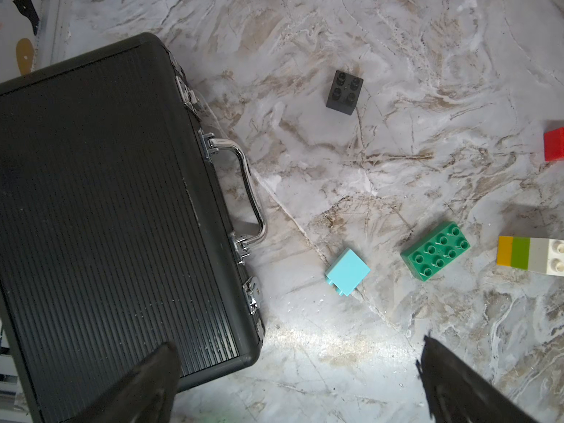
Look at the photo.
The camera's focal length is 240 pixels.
| gripper opening for the black brick @ (344, 92) | 32mm. |
| the light blue brick @ (347, 271) width, estimated | 39mm. |
| measured depth of the light blue brick @ (347, 271) | 266mm. |
| real length of the dark green brick @ (436, 250) | 68mm. |
| the black case camera range | 215mm. |
